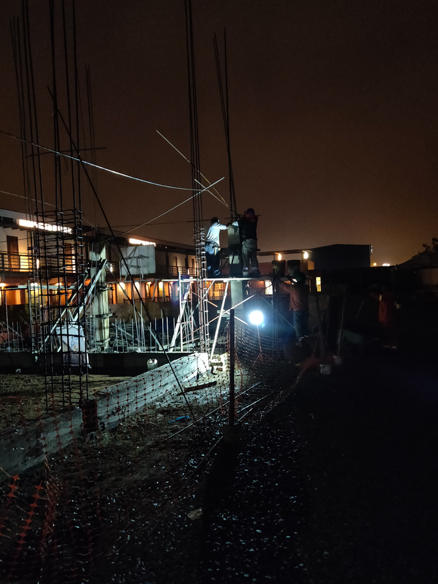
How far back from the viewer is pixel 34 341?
13.3 m

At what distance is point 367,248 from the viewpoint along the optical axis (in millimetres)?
53125

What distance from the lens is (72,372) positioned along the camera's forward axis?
477 inches

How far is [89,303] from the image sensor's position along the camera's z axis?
12.8 m

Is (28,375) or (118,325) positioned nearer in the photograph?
(28,375)

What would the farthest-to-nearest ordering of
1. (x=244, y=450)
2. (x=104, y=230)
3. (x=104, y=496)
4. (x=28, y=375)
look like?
(x=104, y=230), (x=28, y=375), (x=244, y=450), (x=104, y=496)

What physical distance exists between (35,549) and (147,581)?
4.52ft

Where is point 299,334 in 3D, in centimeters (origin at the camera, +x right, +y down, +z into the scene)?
(309, 163, 1395)

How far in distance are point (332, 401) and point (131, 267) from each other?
15.0 meters

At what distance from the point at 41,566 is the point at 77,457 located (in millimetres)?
2426

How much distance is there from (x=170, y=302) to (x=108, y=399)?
67.9 feet

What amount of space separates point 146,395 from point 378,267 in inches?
722

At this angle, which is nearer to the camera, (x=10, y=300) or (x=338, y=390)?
(x=338, y=390)

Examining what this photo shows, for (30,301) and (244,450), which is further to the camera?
(30,301)

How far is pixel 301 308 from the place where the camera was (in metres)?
13.6

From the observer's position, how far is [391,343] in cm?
1226

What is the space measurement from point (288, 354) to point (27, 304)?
15838mm

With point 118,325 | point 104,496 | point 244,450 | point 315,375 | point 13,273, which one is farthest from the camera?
point 13,273

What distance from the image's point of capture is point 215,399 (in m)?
8.83

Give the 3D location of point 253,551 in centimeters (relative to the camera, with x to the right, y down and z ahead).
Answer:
(34, 257, 359)

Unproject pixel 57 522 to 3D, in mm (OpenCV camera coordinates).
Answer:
(-1898, 2709, 4258)

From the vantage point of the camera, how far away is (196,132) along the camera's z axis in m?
11.9

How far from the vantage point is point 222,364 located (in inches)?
480
